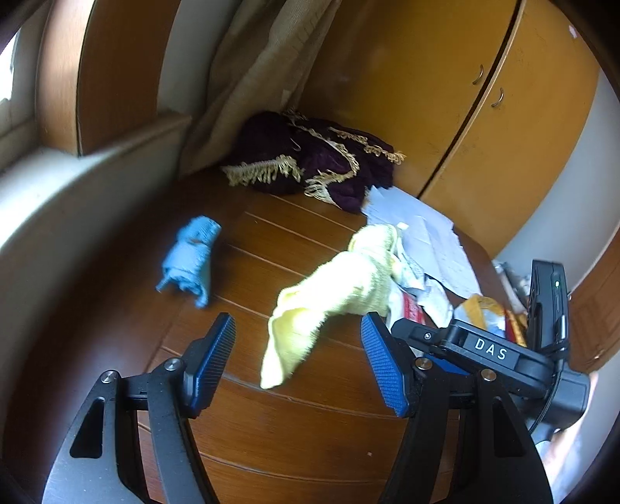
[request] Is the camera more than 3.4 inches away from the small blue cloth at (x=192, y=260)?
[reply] yes
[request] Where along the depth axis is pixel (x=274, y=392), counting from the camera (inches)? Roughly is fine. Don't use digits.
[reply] six inches
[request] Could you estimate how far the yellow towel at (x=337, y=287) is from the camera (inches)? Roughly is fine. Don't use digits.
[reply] seven inches
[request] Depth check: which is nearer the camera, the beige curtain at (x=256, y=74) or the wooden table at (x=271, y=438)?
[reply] the wooden table
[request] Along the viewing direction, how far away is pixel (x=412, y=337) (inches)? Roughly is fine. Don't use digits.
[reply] six inches
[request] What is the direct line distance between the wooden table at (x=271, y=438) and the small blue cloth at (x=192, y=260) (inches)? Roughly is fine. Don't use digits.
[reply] six inches
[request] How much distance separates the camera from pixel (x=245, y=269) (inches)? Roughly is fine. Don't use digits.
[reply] nine inches
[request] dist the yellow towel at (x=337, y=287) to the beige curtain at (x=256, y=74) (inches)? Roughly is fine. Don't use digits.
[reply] ten inches
